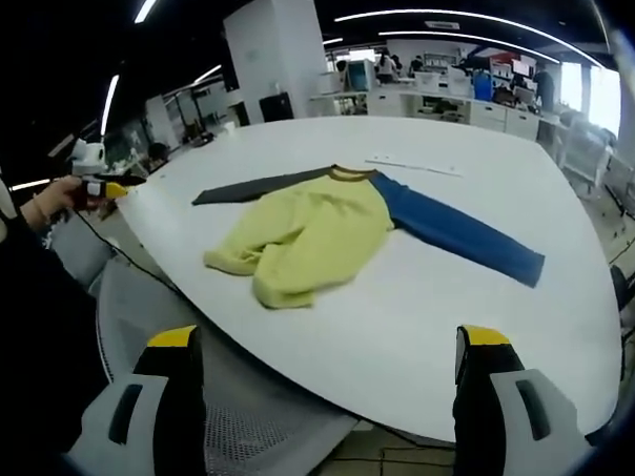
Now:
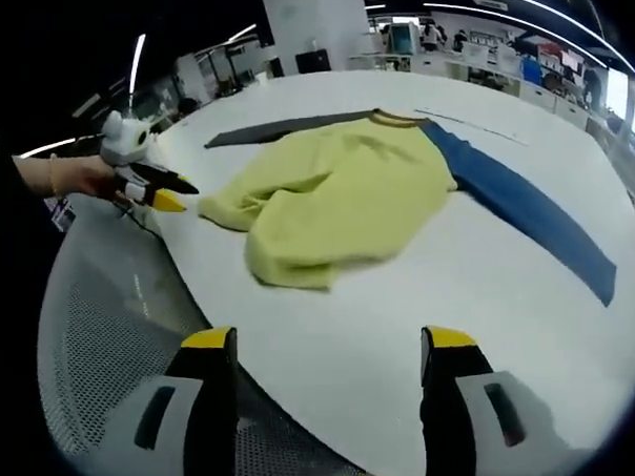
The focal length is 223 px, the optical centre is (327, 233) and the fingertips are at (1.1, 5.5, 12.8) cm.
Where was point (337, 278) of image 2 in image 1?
[317, 298]
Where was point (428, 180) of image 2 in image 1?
[373, 224]
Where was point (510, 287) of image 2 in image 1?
[435, 289]
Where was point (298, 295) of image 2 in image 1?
[293, 313]
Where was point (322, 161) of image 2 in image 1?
[296, 218]
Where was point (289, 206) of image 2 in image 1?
[278, 255]
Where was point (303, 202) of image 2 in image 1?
[288, 251]
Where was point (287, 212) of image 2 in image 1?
[278, 259]
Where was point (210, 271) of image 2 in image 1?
[227, 305]
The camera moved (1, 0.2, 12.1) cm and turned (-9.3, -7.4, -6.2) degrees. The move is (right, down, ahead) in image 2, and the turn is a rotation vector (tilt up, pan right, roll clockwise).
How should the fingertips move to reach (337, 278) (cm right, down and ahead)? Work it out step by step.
In image 1: (317, 298)
Lens distortion: too large to triangulate
Estimated depth ≈ 20.0 cm
Right of the camera ≈ 0.9 cm
Down from the camera ≈ 4.2 cm
From the fingertips = (right, down, depth) - fingertips = (0.9, 4.2, 20.0) - (1.1, 5.5, 12.8) = (-0.2, -1.3, 7.2) cm
Would the fingertips close on that exact spot? no
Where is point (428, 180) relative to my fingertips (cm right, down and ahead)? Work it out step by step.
In image 1: (373, 224)
Lens distortion: too large to triangulate
Estimated depth ≈ 26.4 cm
Right of the camera ≈ 13.1 cm
Down from the camera ≈ -6.9 cm
From the fingertips = (right, down, depth) - fingertips = (13.1, -6.9, 26.4) - (1.1, 5.5, 12.8) = (12.0, -12.4, 13.6) cm
Would the fingertips close on that exact spot? no
